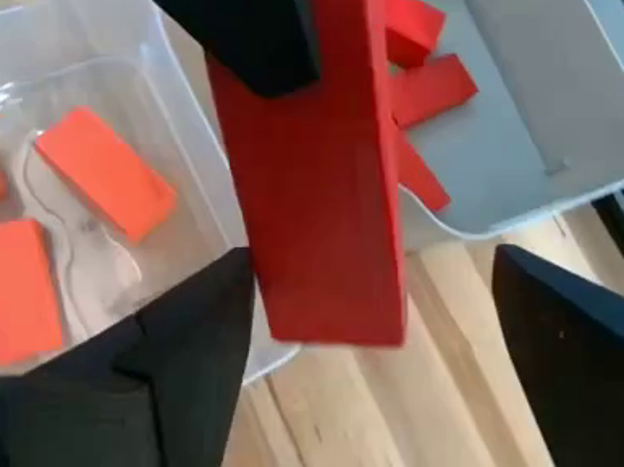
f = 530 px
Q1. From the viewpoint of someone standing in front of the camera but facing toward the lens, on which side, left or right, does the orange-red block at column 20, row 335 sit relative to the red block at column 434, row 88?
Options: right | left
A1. right

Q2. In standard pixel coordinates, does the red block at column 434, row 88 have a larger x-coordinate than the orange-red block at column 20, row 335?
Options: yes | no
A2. yes

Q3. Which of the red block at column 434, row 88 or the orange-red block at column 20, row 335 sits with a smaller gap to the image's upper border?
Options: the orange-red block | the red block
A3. the red block

